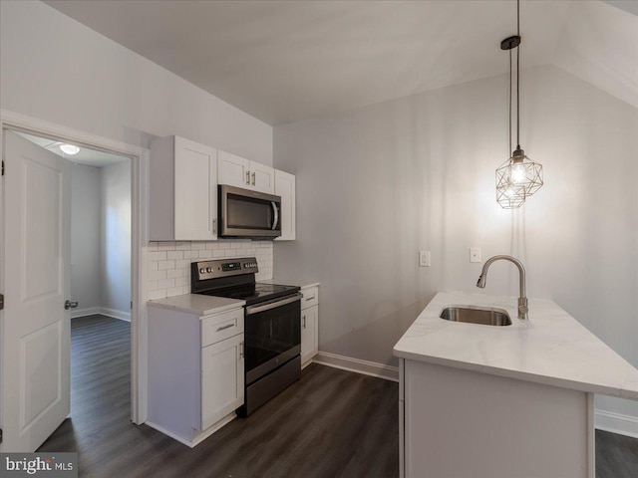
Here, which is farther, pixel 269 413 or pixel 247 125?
pixel 247 125

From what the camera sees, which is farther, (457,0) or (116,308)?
(116,308)

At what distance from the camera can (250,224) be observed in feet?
8.93

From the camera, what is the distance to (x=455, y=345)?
4.27 ft

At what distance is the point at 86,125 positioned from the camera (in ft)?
6.29

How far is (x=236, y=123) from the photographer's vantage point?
3.08 metres

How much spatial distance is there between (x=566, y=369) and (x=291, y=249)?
2667mm

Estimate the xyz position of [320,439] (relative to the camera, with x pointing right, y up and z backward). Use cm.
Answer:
(1, -136, -205)

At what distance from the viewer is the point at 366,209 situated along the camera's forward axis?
9.88ft

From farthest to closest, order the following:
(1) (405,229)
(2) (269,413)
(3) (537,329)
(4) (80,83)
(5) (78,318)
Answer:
1. (5) (78,318)
2. (1) (405,229)
3. (2) (269,413)
4. (4) (80,83)
5. (3) (537,329)

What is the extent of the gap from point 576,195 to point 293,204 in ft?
8.03

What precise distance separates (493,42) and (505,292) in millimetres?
1821

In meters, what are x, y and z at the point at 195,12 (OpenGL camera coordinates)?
(-0.73, 1.35, -1.79)

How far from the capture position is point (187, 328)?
6.53 ft

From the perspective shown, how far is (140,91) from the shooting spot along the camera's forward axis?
2.21 metres

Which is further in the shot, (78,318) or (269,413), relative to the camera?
(78,318)

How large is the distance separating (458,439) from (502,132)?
7.37 ft

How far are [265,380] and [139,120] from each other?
7.24 feet

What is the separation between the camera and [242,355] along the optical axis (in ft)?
7.36

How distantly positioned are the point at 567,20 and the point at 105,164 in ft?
20.3

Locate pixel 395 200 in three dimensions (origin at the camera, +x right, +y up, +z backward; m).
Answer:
(0.72, 0.36, -2.86)

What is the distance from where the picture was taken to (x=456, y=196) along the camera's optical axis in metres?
2.59

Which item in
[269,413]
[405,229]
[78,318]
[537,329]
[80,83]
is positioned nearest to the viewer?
[537,329]
